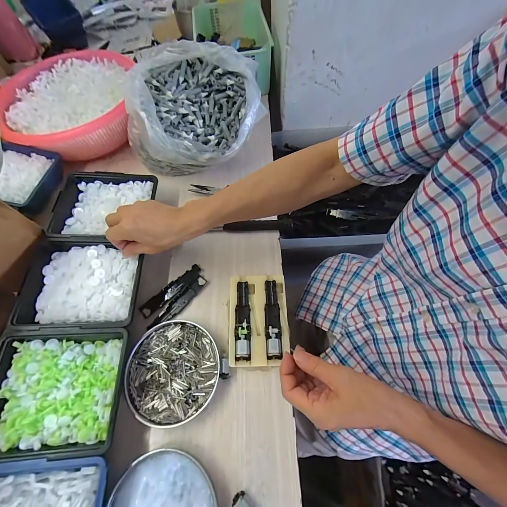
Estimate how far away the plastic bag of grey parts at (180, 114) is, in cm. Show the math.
Edges: (125, 107), (265, 108)
Real size ≈ 28.2 cm
Apparent size = √((265 − 125)² + (108 − 107)²) = 140 px
Focal length ≈ 250 px
Depth = focal length × real size / apparent size = 250 × 28.2 / 140 = 50.4 cm
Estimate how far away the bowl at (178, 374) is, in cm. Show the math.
Edges: (172, 320), (172, 427)
Real size ≈ 15.8 cm
Apparent size = 427 − 320 = 107 px
Depth = focal length × real size / apparent size = 250 × 15.8 / 107 = 36.9 cm
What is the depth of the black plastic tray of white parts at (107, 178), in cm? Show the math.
Edges: (59, 192), (154, 198)
Real size ≈ 17.3 cm
Apparent size = √((154 − 59)² + (198 − 192)²) = 95 px
Depth = focal length × real size / apparent size = 250 × 17.3 / 95 = 45.5 cm
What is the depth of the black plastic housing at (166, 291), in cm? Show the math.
Edges: (141, 314), (200, 267)
Real size ≈ 13.0 cm
Apparent size = √((200 − 141)² + (314 − 267)²) = 75 px
Depth = focal length × real size / apparent size = 250 × 13.0 / 75 = 43.3 cm
